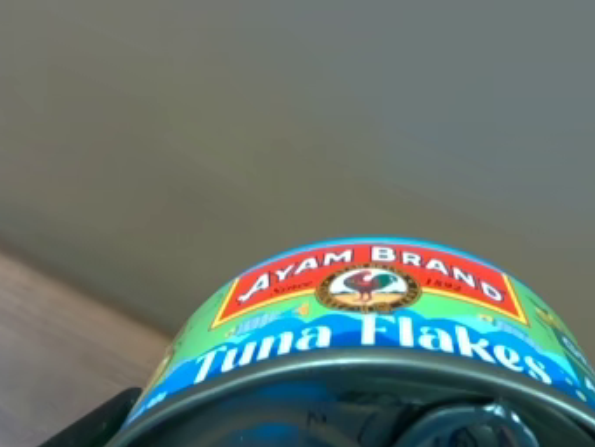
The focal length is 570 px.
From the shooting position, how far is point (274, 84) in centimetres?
21.8

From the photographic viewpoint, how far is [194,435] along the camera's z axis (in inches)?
2.98

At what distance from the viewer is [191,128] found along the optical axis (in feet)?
0.804

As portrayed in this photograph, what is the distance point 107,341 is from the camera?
11.91 inches

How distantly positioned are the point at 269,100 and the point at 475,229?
0.095m

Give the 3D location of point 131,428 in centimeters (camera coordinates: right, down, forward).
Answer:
(-2.0, 2.5, 7.4)

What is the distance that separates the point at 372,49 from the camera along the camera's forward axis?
19.5cm

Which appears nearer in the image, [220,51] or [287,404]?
[287,404]

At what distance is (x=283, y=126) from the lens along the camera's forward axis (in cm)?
22.7

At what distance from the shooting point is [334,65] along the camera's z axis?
20.4cm

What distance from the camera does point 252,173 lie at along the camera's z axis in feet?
0.806

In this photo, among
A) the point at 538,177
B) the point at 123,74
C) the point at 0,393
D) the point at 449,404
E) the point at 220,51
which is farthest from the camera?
the point at 0,393

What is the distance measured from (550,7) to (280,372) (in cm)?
15.1

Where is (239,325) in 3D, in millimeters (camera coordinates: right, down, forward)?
(-7, 14, 79)

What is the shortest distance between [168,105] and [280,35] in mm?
63

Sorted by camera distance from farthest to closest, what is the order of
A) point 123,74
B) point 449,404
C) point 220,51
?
point 123,74
point 220,51
point 449,404

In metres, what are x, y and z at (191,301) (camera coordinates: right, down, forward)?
(-0.054, 0.041, 0.309)

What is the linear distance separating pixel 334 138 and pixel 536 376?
162mm

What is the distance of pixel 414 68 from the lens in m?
0.192

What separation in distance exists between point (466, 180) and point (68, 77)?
174 mm

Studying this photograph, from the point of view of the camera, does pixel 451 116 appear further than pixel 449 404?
Yes

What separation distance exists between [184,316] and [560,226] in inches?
7.94

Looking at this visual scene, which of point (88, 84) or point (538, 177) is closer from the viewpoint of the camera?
point (538, 177)
